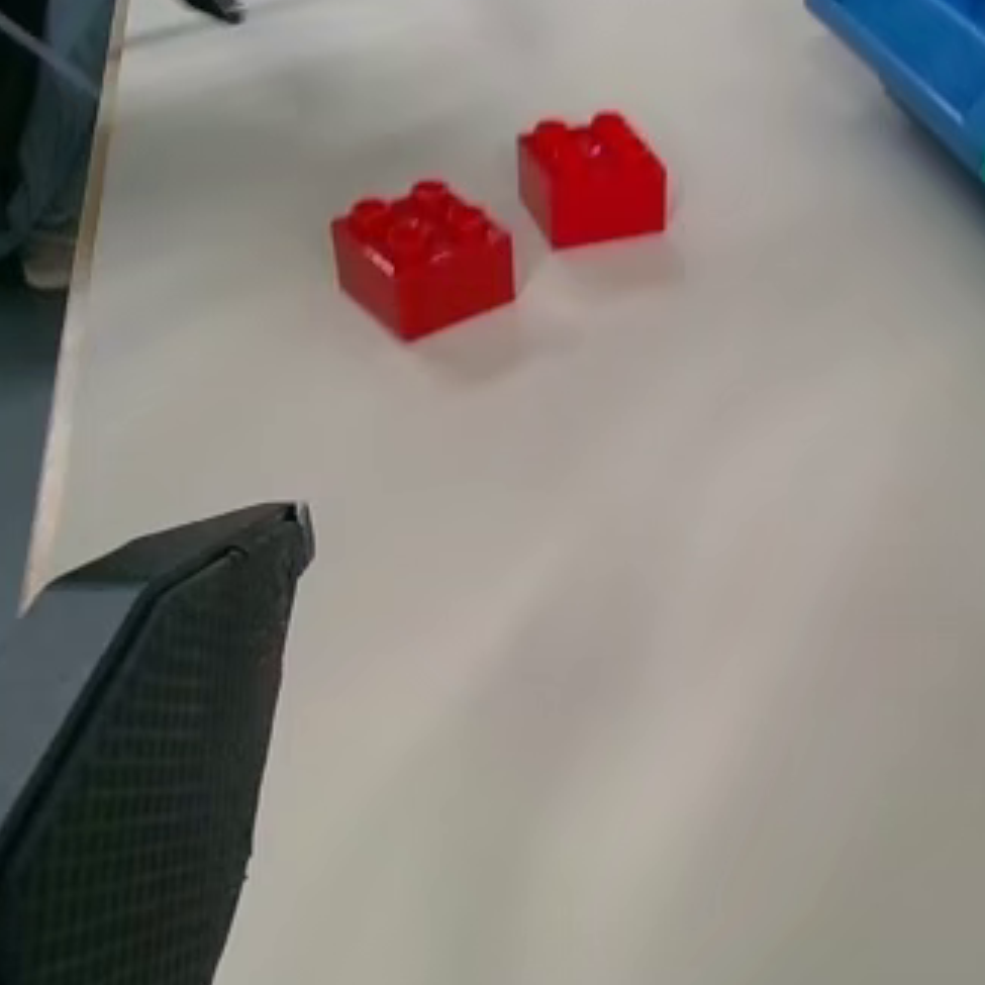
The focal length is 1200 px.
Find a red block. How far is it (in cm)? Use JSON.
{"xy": [419, 259], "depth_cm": 26.3}
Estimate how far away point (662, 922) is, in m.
0.164
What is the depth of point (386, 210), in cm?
27.2
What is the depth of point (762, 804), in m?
0.179
